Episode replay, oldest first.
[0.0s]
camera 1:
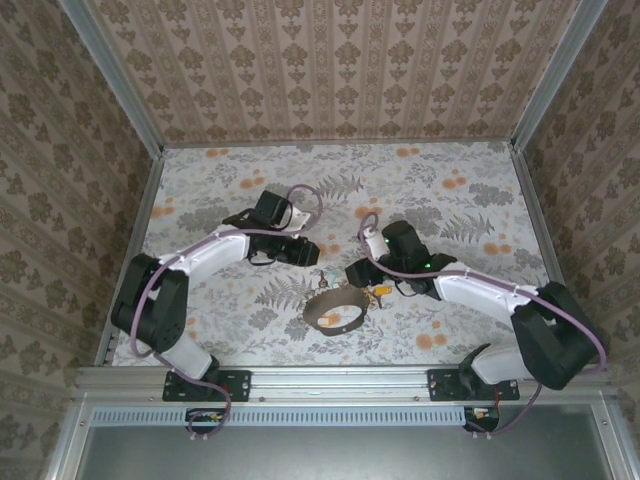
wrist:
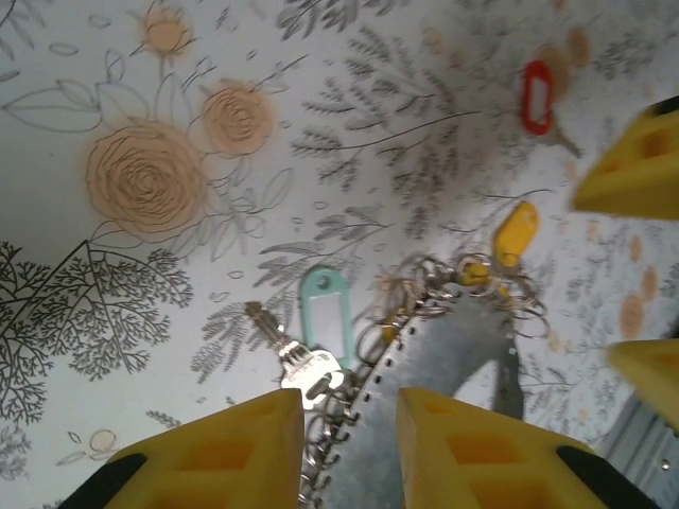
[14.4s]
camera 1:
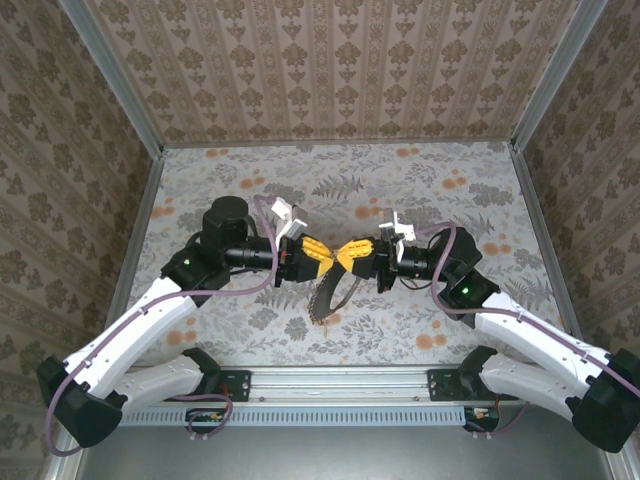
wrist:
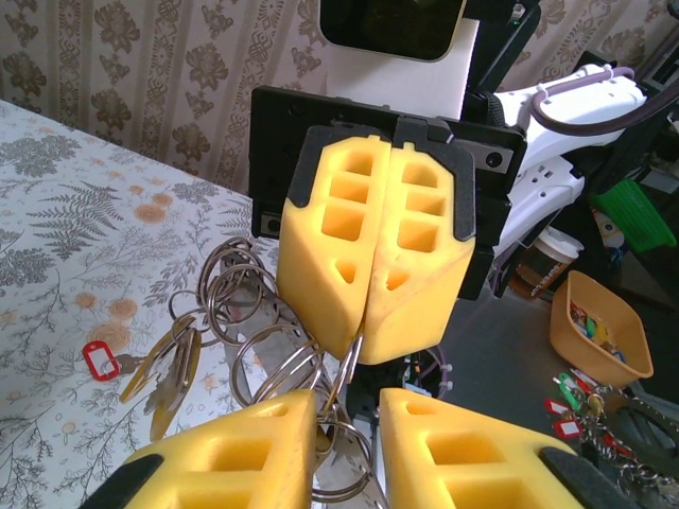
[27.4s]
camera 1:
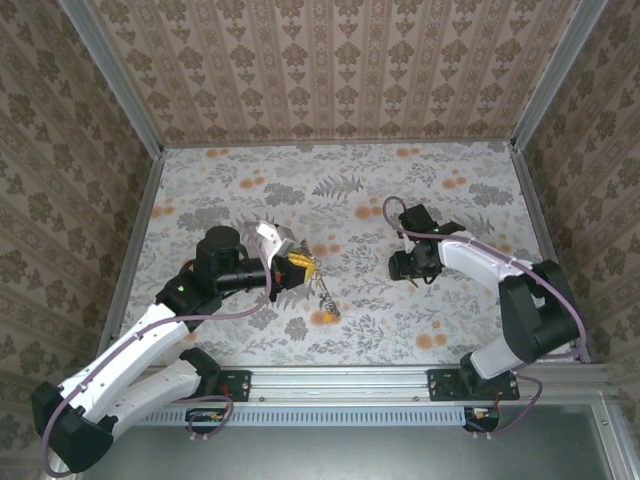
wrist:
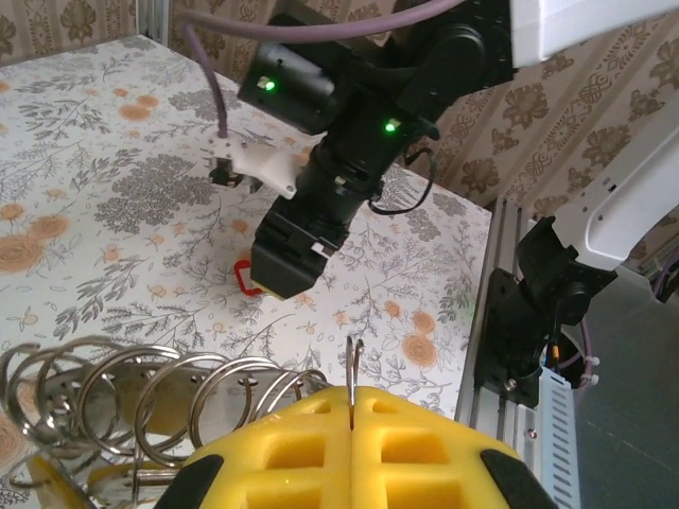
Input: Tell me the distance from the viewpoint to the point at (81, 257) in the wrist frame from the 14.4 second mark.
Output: 0.484 m
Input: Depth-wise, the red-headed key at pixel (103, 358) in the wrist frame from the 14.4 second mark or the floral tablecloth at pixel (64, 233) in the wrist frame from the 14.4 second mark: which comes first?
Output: the red-headed key
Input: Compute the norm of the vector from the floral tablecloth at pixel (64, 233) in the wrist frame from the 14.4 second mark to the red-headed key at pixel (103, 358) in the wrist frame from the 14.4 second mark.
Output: 0.191 m
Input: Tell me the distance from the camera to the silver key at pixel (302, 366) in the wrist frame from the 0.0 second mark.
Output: 0.178 m
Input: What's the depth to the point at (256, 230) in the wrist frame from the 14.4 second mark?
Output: 0.178 m
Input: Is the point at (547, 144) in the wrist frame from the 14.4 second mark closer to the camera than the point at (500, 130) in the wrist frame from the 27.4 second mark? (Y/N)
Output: Y
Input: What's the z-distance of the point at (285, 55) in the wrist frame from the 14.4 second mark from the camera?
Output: 0.629 m
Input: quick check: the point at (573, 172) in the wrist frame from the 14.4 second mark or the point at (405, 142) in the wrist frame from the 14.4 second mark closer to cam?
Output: the point at (405, 142) in the wrist frame from the 14.4 second mark
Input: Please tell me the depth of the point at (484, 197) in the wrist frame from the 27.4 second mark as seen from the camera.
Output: 0.754 m
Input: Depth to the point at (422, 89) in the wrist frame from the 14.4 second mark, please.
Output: 0.153 m
